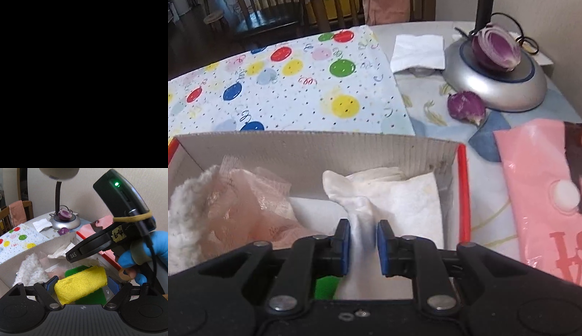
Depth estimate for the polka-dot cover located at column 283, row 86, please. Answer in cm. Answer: 41.4 centimeters.
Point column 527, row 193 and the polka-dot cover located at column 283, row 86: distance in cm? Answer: 38.9 centimeters.
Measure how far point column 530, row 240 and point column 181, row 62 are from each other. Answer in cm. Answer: 311.4 centimeters.
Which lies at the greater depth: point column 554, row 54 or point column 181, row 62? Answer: Point column 181, row 62.
